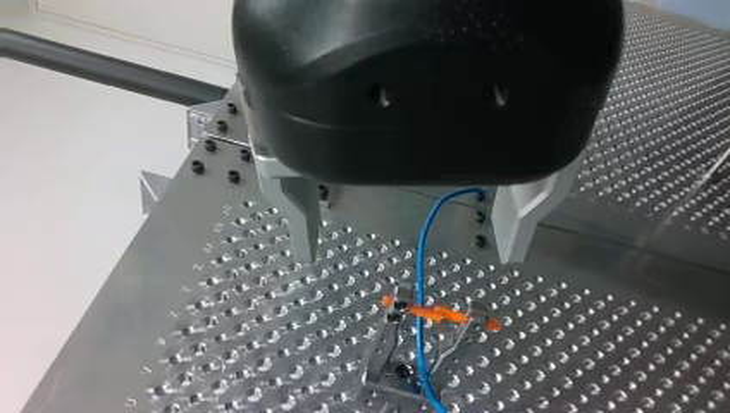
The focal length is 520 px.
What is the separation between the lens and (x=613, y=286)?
0.44 metres

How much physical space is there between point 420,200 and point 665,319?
8.66 inches

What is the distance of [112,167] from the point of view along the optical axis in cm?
138.2

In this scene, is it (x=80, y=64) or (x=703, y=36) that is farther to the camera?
(x=703, y=36)

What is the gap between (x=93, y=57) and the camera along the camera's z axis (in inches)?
21.08

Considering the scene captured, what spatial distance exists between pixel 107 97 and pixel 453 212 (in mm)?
1447

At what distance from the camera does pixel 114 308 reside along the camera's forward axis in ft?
1.06

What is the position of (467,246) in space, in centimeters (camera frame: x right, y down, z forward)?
(8.0, 2.0, 43.2)

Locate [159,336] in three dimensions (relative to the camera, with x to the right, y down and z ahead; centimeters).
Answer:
(-12.8, 6.9, 31.8)

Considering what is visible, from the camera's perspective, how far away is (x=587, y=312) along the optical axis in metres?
0.41

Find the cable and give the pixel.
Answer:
(420, 258)

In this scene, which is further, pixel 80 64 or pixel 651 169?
pixel 651 169

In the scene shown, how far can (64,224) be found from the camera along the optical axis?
4.056 feet

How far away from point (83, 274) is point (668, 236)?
113.7 cm

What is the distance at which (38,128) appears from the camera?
1.42 m

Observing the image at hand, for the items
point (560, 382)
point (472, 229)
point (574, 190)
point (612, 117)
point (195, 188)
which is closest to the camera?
point (560, 382)

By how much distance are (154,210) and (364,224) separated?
0.16m

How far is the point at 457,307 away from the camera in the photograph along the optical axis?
388 mm
